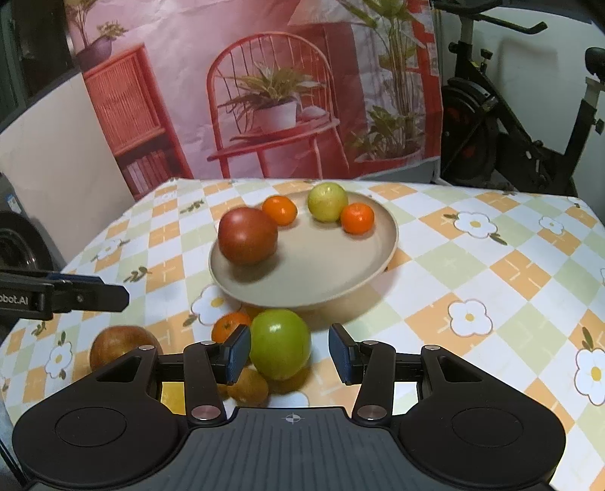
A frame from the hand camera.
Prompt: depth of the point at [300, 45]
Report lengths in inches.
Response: 27.1 in.

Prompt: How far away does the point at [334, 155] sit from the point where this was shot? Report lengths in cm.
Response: 96.0 cm.

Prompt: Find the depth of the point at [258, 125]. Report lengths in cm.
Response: 81.7 cm.

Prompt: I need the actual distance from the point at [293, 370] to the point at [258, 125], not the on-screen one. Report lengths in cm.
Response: 82.2 cm.

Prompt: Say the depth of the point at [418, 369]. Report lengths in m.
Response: 0.084 m.

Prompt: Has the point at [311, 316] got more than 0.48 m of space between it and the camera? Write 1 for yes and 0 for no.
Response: 0

